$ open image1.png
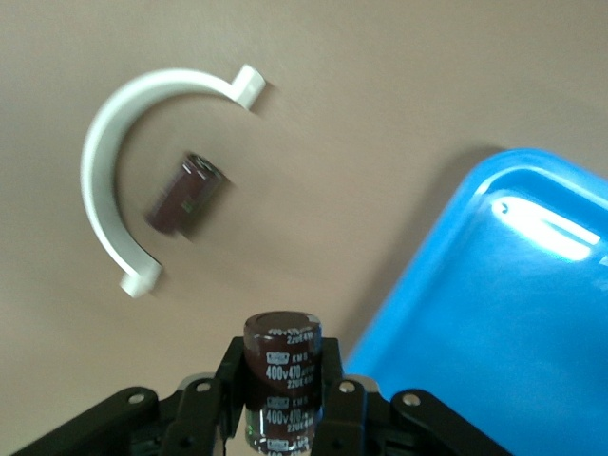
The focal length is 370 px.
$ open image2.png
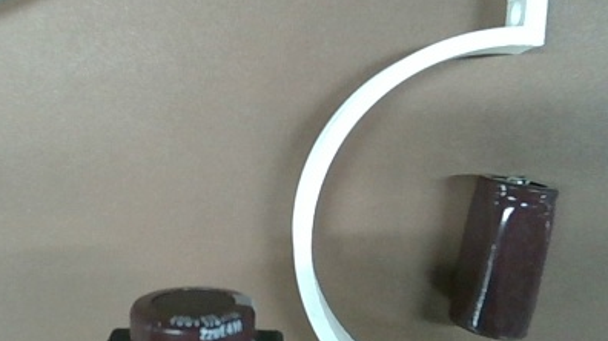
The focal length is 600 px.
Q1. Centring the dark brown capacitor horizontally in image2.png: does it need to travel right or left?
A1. left

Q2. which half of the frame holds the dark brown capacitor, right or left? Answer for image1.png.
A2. left

